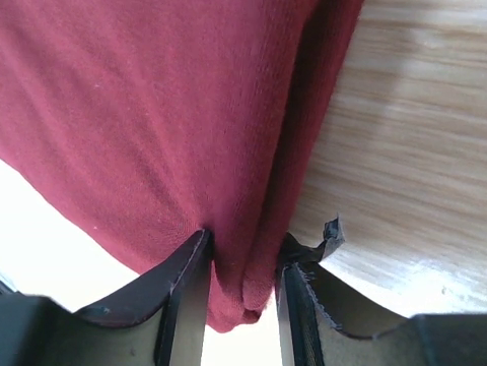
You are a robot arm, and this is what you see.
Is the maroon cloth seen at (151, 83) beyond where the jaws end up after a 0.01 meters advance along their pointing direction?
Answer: Yes
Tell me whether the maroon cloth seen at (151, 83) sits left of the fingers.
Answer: Yes
